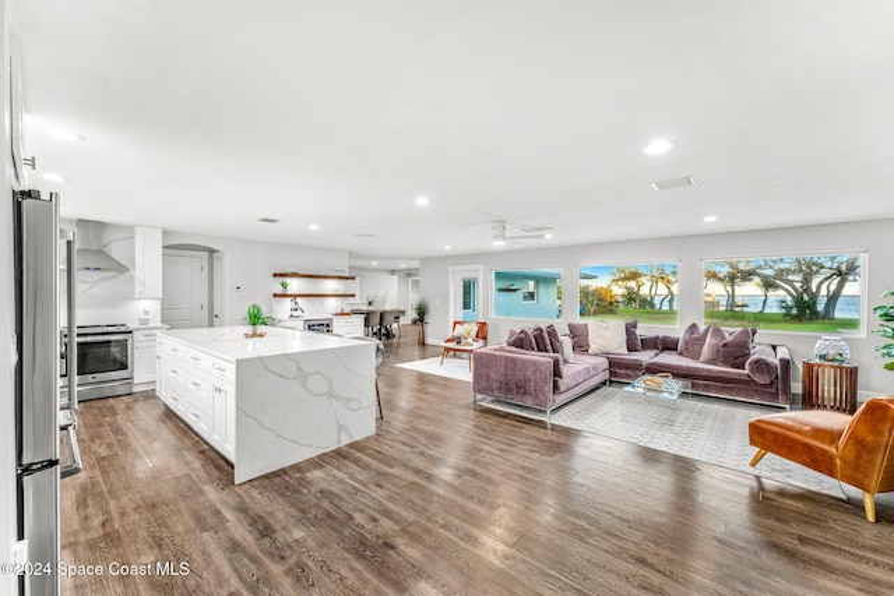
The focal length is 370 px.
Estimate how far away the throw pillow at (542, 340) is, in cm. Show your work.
Endpoints: (536, 325), (546, 352)
Actual size ~ 38.1 cm
Size in pixels = sqrt((546 - 536)**2 + (352 - 325)**2) = 29 px
Distance = focal length * actual size / size in pixels = 370 * 38.1 / 29 = 486.1 cm
